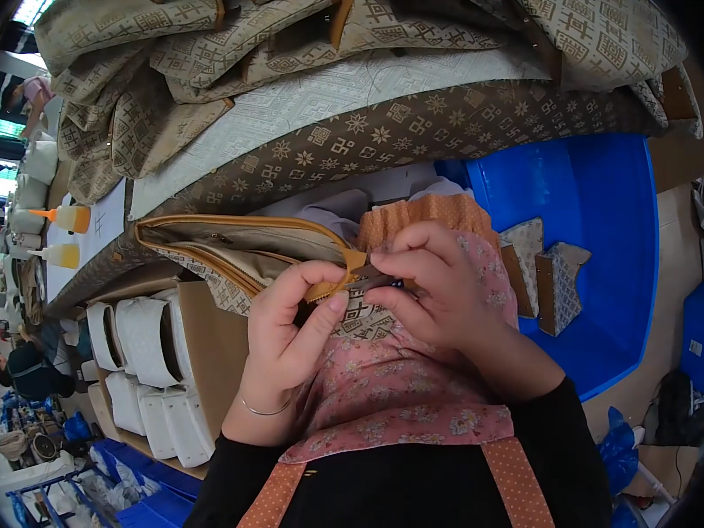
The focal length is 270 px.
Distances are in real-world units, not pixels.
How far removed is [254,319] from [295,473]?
0.15 metres

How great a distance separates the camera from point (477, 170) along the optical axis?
1.359ft

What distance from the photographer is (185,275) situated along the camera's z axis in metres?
0.55

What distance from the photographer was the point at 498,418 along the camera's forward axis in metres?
0.19

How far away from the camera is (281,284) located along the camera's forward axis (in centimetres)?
18.2

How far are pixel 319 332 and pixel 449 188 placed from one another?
32.9 cm

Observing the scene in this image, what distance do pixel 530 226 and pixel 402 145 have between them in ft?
2.28

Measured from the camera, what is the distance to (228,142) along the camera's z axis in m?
0.31

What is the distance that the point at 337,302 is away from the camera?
194 mm

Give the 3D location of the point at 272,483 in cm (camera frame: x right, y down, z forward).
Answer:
(-6.7, 19.4, 17.2)

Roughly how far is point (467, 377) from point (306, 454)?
8.99 inches

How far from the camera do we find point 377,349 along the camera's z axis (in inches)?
15.01

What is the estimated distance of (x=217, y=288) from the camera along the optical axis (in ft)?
1.34

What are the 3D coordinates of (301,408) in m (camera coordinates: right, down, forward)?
(-0.074, 0.219, 0.364)

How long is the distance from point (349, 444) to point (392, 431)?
4.0 centimetres

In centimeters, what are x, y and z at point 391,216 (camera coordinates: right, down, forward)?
(6.7, -8.0, 45.3)

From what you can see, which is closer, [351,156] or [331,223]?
[351,156]

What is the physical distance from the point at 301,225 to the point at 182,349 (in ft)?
1.94

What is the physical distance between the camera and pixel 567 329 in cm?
73.6
